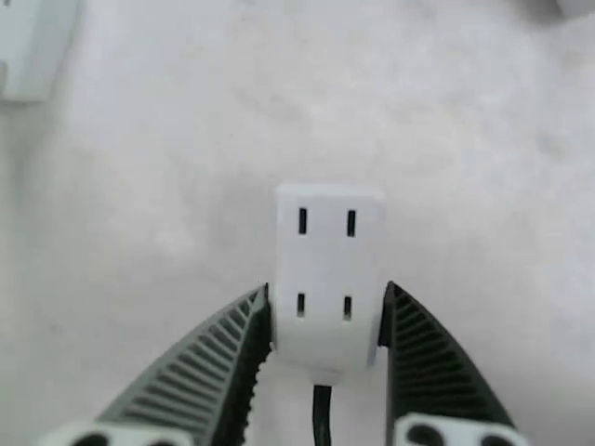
The white outlet block at (330,233) sits 4.1 inches from the camera.
From the lens, the spot at pixel (231,45) is about 6.0 inches away.
Looking through the camera, the spot at pixel (442,159) is about 6.0 inches away.
Along the camera's viewing axis, the spot at pixel (62,187) is 6.7 inches out.
The distance between the camera and the spot at pixel (133,132) comes out to 6.4 inches.
